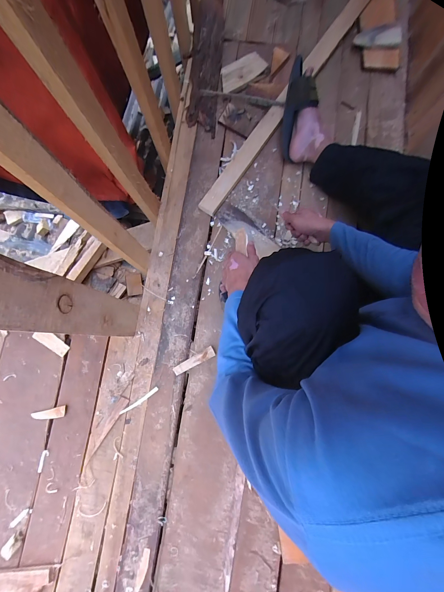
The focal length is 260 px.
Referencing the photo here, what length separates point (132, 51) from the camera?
1.763 ft

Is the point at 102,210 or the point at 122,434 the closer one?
the point at 102,210

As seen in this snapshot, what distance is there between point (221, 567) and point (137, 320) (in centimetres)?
67.5

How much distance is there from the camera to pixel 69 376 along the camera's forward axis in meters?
0.74

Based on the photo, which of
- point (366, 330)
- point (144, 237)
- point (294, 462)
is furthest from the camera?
point (144, 237)

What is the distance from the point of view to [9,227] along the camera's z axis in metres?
1.34

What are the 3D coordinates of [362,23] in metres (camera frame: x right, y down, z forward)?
(0.450, -0.873, 0.826)

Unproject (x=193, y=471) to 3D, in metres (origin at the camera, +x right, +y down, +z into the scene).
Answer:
(-0.078, 0.471, 0.692)

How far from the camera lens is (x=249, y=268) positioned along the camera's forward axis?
0.54m

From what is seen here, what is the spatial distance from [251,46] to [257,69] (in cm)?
10.3

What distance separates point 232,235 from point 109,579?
3.201ft

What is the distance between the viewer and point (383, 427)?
0.14m

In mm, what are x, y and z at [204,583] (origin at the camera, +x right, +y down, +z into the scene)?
(-45, 733, 657)

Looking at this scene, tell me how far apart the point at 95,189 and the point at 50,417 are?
0.80 meters

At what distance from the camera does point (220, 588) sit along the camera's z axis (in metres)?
0.65

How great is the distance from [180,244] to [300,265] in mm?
553

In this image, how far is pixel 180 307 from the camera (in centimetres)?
75.4

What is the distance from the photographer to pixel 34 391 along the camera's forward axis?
742 mm

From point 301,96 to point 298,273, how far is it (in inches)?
27.20

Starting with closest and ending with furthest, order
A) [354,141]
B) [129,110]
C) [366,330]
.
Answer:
[366,330]
[354,141]
[129,110]

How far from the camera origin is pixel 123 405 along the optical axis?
2.374ft

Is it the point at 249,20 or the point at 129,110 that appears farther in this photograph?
the point at 129,110

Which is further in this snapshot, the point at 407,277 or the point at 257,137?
the point at 257,137
